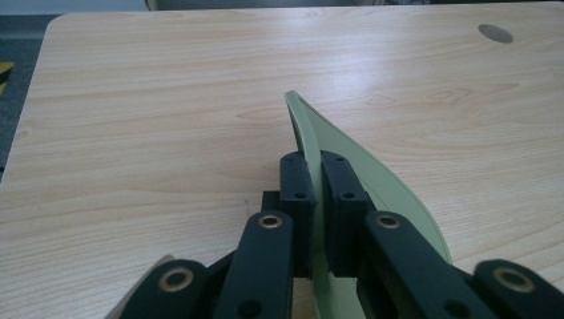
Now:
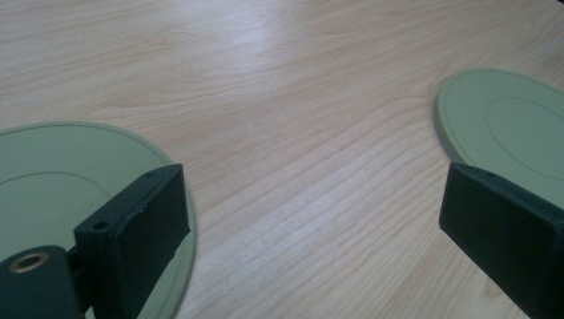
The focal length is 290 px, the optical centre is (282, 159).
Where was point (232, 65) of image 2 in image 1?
[429, 136]
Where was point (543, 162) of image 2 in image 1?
out of view
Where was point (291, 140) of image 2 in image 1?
[492, 225]
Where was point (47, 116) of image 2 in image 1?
[288, 150]
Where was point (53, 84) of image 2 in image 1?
[290, 123]
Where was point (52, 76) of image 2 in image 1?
[288, 115]
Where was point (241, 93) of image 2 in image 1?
[441, 166]
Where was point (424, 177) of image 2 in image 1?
out of view
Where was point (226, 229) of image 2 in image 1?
hidden
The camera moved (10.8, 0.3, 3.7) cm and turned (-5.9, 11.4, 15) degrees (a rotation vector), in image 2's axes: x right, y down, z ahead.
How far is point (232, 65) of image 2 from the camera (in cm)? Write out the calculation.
Match in image 1: (429, 136)
Lens distortion: small
Without the rotation = (429, 136) rotated by (5.9, -11.4, -15) degrees = (351, 80)
Parallax in x = 351 - 232 = 119 px
Pixels from centre = 351 - 282 = 69 px
Depth = (focal length * move right - pixels from centre * move ahead) / parallax = (290 * 10.8 - 69 * 3.7) / 119 = (3132 - 255.3) / 119 = 2876.7 / 119 = 24.2 cm
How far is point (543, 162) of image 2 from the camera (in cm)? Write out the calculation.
Match in image 1: out of view, so can't triangulate
Estimated depth: about 21.2 cm
